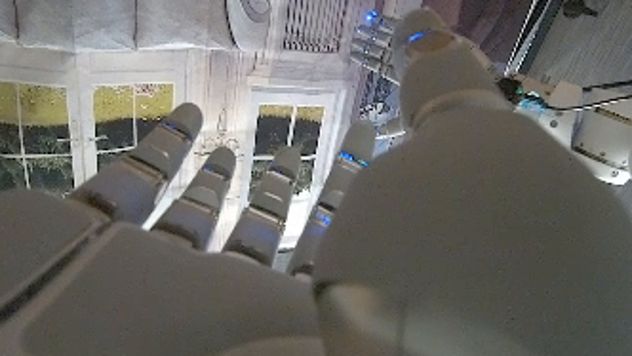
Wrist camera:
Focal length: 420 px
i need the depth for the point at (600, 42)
That's 194.5 centimeters.
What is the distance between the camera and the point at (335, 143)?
The depth is 107.5 centimeters.
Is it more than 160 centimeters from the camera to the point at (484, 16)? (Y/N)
N
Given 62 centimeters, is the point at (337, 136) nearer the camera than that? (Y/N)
N
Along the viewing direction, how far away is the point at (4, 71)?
I'd say 69.5 centimeters.
